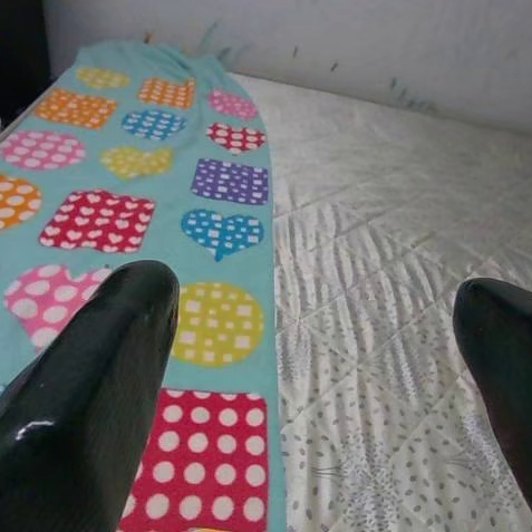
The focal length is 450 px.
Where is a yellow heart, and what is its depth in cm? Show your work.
Position in the image: (131, 163)
Edges: (102, 162), (171, 162)
Apparent size = 171 - 102 = 69 px
Actual size ≈ 11.1 cm
Distance from the camera = focal length × actual size / apparent size = 450 × 11.1 / 69 = 72.4 cm
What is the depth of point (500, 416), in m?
0.08
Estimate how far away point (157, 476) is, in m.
0.39
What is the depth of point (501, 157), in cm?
117.1
